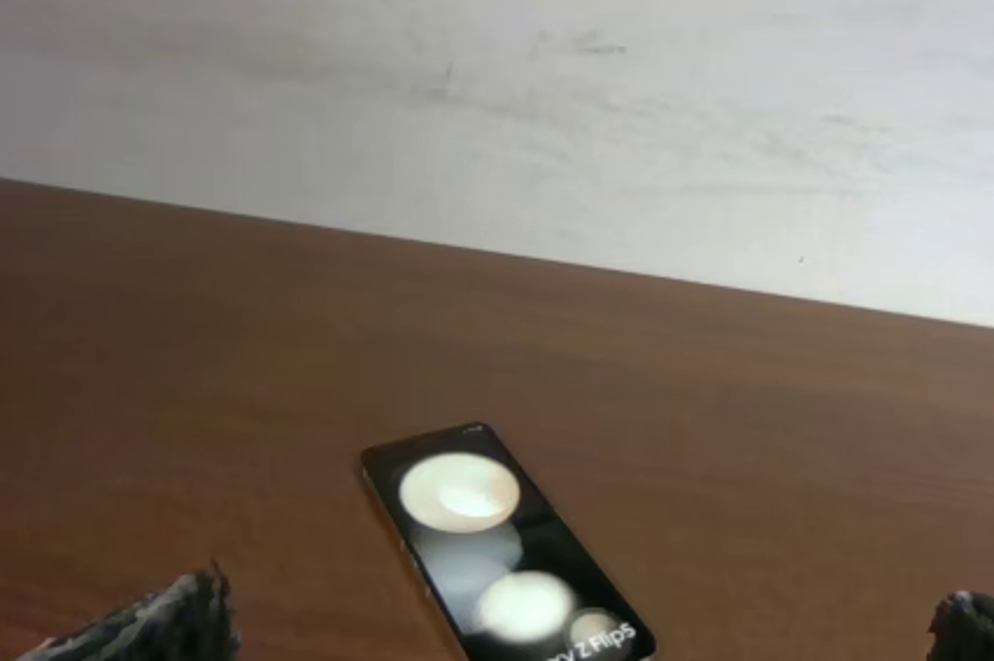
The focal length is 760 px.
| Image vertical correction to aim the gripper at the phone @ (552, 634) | Down |
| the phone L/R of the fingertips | Left |
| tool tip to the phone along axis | 151 millimeters |
